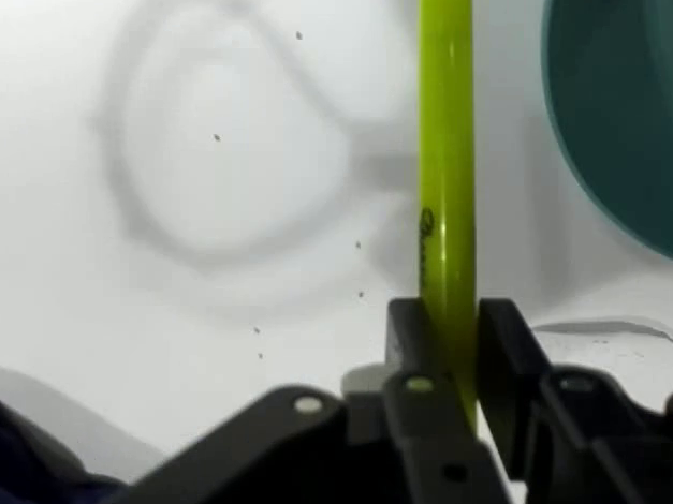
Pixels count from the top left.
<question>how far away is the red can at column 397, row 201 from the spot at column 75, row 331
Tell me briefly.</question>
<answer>There isn't a red can in this view.</answer>
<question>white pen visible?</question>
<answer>no</answer>
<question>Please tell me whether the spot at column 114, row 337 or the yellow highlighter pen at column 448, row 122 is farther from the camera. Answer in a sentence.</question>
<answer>For the spot at column 114, row 337 versus the yellow highlighter pen at column 448, row 122, the deeper object is the spot at column 114, row 337.</answer>
